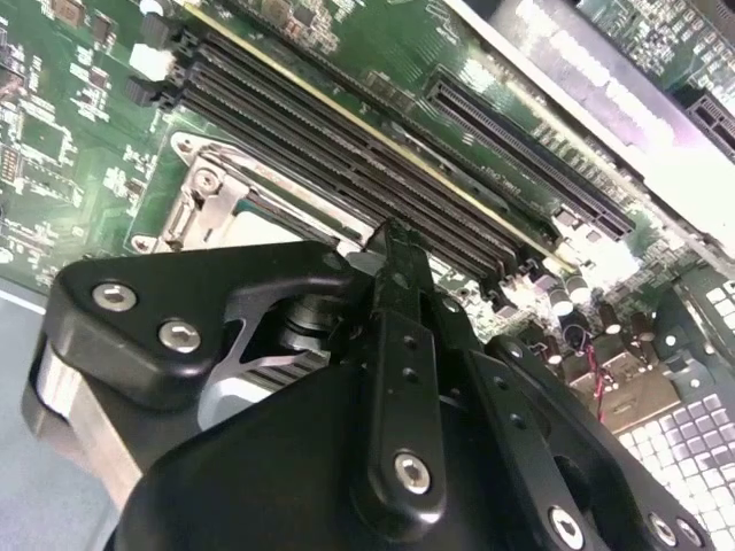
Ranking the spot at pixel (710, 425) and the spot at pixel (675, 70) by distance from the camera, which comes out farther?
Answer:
The spot at pixel (710, 425).
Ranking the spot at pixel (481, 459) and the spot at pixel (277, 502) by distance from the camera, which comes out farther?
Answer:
The spot at pixel (481, 459).
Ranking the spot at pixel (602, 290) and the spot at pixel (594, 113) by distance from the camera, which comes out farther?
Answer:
The spot at pixel (602, 290).
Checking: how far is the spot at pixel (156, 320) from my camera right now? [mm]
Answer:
Approx. 70 mm.
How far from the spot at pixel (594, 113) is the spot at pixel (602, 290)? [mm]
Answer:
Approx. 135 mm.
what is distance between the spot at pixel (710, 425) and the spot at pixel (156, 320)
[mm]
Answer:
Approx. 195 mm.
